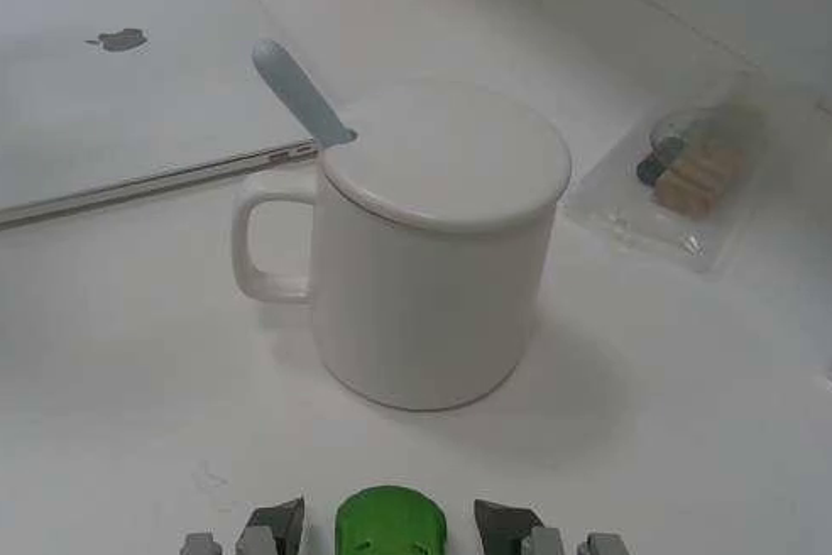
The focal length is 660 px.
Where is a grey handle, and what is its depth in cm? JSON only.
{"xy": [301, 93], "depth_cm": 20.7}
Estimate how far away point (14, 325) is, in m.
0.288
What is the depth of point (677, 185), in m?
0.350
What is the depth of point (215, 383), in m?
0.272
